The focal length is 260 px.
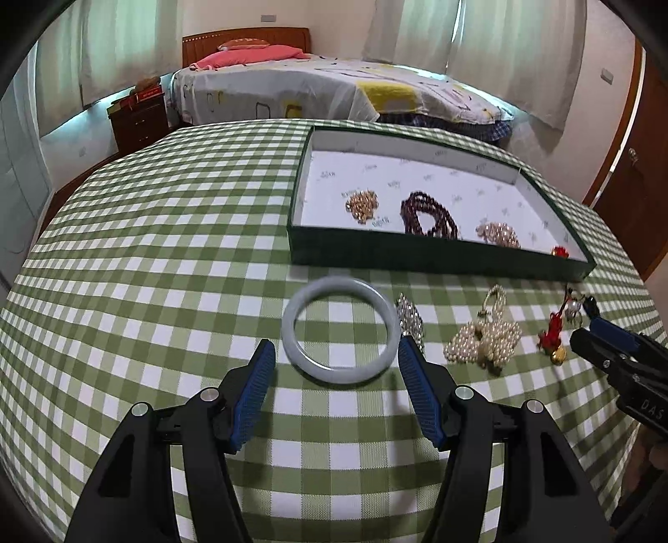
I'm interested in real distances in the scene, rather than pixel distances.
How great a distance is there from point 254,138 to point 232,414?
0.377 m

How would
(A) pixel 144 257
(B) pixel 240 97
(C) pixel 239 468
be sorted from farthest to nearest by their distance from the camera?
(B) pixel 240 97
(A) pixel 144 257
(C) pixel 239 468

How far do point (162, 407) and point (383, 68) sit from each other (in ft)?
5.649

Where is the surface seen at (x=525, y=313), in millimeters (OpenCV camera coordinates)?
(155, 28, 170)

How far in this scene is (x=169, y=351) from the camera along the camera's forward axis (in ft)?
0.418

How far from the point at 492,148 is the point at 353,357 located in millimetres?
634

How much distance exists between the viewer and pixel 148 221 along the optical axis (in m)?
0.198

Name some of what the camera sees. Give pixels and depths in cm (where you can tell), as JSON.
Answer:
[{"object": "green tray", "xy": [439, 259], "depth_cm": 17.3}, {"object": "table", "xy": [146, 259], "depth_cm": 16.9}, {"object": "pale bangle", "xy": [339, 330]}]

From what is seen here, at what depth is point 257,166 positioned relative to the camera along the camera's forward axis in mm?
270

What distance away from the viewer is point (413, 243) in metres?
0.160

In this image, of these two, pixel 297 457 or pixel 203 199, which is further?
pixel 203 199

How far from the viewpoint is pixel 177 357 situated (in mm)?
126

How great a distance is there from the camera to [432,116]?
660mm

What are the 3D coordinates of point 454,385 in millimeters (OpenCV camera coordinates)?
(41, 38, 78)

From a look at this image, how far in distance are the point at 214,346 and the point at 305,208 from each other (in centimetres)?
13.9

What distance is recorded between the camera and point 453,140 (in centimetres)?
46.8

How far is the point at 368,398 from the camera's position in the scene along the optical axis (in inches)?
4.93

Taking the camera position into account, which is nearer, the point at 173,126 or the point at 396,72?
the point at 396,72
